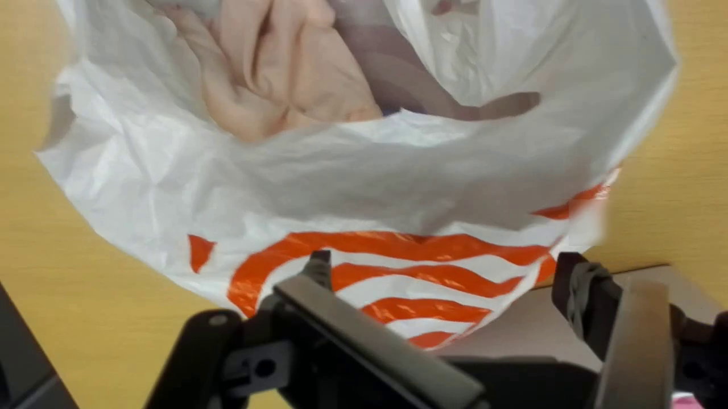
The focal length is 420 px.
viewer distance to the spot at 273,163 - 23.8 centimetres
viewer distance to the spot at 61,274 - 49.6 centimetres
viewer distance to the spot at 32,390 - 71.9 centimetres
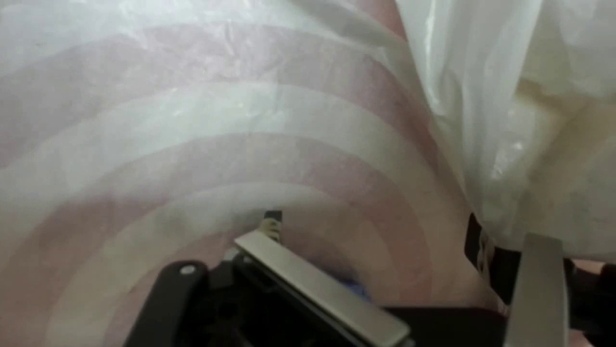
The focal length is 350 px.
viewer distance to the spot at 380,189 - 17.7 centimetres
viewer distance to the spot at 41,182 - 12.7 centimetres
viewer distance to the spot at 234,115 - 14.2 centimetres
